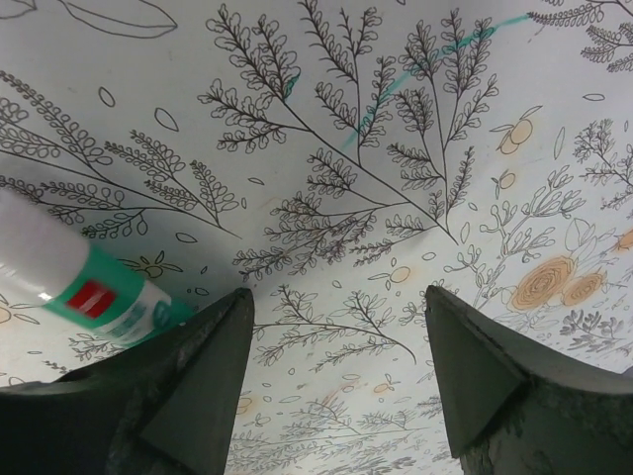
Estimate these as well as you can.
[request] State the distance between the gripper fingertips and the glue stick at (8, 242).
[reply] Straight-line range from the fingertips to the glue stick at (8, 242): 9.3 centimeters.
